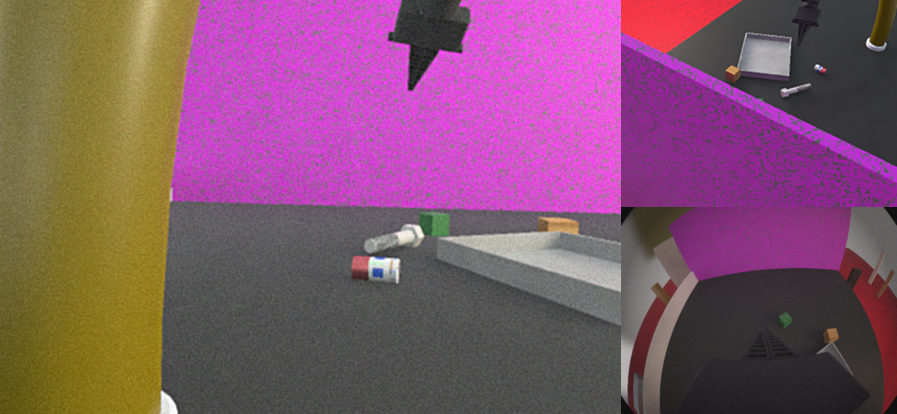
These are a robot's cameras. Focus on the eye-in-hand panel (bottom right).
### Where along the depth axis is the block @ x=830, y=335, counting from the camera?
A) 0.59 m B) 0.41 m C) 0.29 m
C

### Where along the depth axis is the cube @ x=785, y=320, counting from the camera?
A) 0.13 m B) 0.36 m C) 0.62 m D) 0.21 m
B

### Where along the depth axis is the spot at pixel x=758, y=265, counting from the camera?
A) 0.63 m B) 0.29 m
A

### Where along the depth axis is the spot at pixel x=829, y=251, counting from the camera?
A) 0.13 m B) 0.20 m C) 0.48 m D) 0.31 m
C

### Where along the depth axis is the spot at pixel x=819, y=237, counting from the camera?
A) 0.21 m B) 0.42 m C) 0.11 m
B

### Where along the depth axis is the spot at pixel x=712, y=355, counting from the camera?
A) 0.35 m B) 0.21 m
A

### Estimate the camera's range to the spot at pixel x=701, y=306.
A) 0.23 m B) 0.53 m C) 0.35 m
B

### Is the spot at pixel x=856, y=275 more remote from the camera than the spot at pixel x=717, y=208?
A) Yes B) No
A

